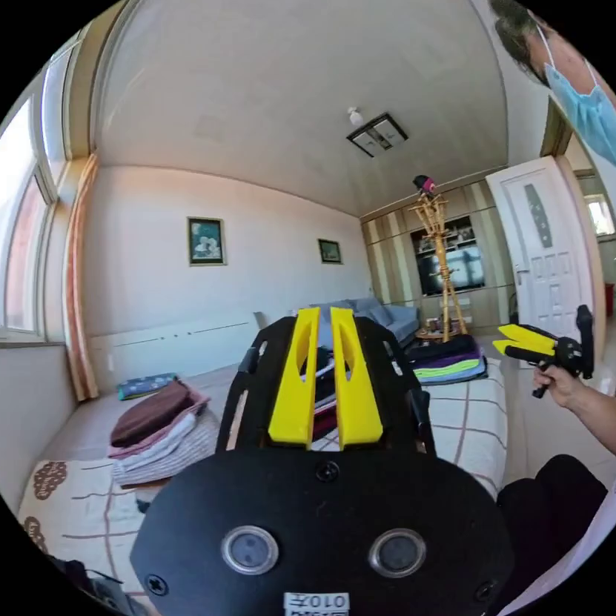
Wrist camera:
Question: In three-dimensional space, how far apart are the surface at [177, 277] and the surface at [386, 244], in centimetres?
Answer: Straight line: 459.8 centimetres.

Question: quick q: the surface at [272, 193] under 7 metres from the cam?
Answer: Yep.

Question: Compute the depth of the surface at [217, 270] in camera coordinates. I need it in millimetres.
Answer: Somewhere near 2699 millimetres.

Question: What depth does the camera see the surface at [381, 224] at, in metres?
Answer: About 4.908 metres.

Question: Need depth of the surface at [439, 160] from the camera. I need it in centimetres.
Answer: About 277.9 centimetres from the camera.

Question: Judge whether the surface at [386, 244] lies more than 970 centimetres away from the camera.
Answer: Nope.

